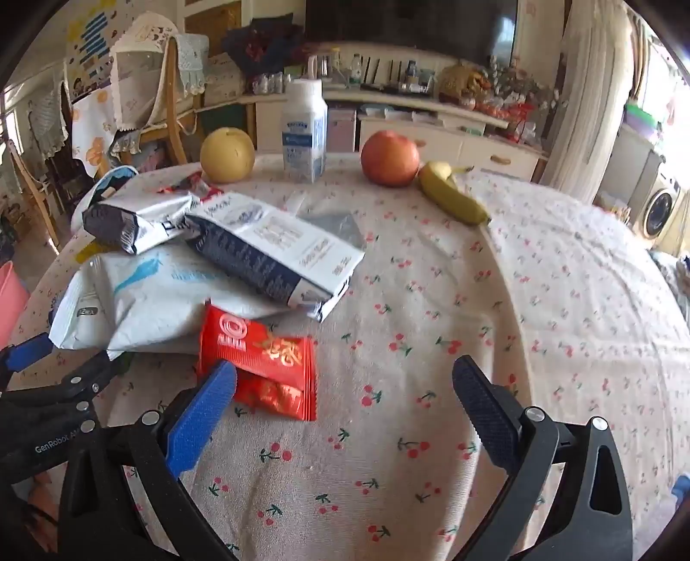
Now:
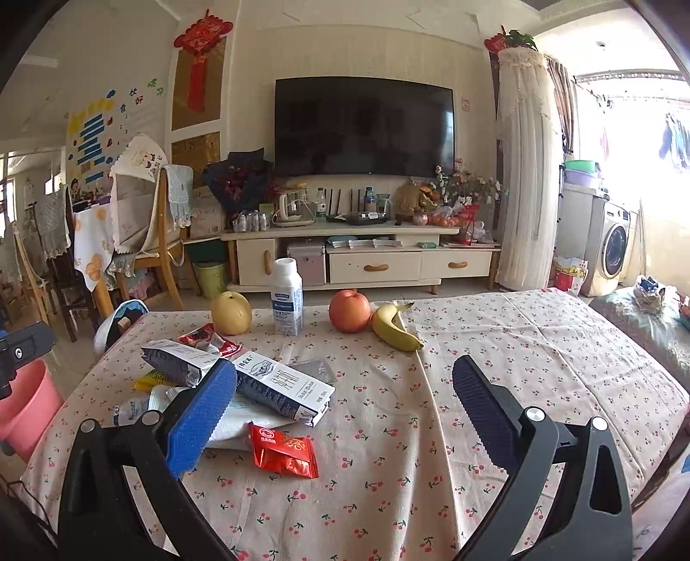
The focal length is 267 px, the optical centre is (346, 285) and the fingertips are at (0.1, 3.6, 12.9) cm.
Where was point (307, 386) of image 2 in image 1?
[317, 246]
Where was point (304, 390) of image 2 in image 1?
[311, 252]
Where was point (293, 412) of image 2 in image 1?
[287, 292]
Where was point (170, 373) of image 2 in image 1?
[105, 235]
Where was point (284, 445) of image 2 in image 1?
[261, 356]
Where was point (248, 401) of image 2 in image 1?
[214, 271]
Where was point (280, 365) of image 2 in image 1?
[277, 211]
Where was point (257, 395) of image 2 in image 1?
[228, 258]
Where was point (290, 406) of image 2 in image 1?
[282, 279]
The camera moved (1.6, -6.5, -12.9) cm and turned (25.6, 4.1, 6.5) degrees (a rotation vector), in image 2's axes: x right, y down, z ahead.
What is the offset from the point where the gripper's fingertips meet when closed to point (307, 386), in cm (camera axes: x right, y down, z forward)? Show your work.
Match in image 1: (317, 246)
Lens distortion: too large to triangulate
Estimated depth ≈ 30.0 cm
Right of the camera ≈ -4.7 cm
Down from the camera ≈ 12.0 cm
From the fingertips = (right, down, depth) - fingertips = (-4.7, 12.0, 30.0) - (0.1, 3.6, 12.9) = (-4.8, 8.4, 17.1) cm
Would closing now pinch that exact spot? no
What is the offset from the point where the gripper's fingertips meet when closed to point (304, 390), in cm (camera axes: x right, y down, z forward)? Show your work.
Match in image 1: (311, 252)
Lens distortion: too large to triangulate
Estimated depth ≈ 29.2 cm
Right of the camera ≈ -5.0 cm
Down from the camera ≈ 12.2 cm
From the fingertips = (right, down, depth) - fingertips = (-5.0, 12.2, 29.2) - (0.1, 3.6, 12.9) = (-5.1, 8.6, 16.3) cm
Would closing now pinch that exact spot? no
